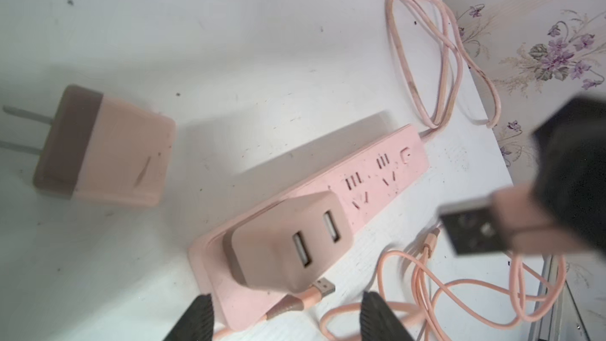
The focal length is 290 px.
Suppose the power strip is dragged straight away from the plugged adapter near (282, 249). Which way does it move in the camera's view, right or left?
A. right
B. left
A.

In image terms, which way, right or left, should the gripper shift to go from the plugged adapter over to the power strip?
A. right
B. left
A.

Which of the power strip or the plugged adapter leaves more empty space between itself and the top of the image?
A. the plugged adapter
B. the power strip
A.

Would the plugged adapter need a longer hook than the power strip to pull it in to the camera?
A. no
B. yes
A.

